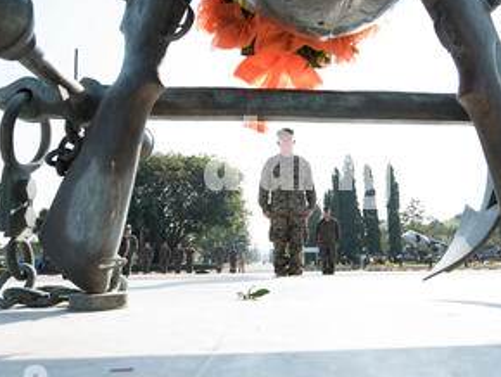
If you stretched a string from the orange flower wreath at x=265, y=37 straight to the metal chain at x=23, y=215, how long would it be?

about 2.3 feet

Is the orange flower wreath nearer than 9.8 feet to the camera or not?

yes

I want the depth gap: how far behind the metal chain at x=23, y=215 is the surface at x=325, y=111?

about 1.1 feet

Give the depth of the surface at x=410, y=102 relative to the camera.

about 4.4 feet

What's the camera's distance to the surface at x=401, y=106?

about 4.4 feet

